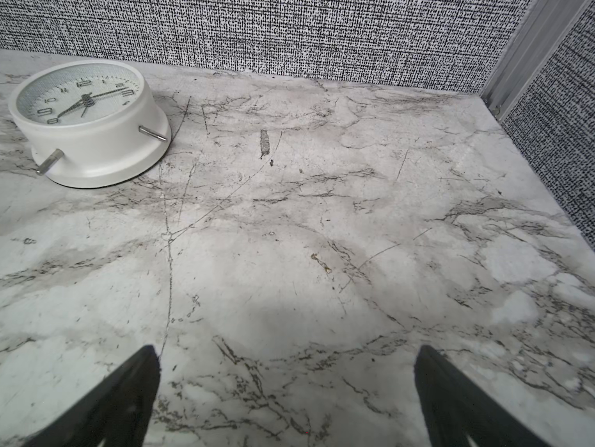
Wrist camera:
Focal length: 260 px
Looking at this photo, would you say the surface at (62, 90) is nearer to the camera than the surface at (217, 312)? No.
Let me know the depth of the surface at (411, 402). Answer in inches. About 6.1 inches.
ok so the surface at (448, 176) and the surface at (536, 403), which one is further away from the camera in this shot The surface at (448, 176).
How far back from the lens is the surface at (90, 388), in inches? About 5.6 inches.
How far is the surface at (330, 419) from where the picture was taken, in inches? About 5.7 inches.
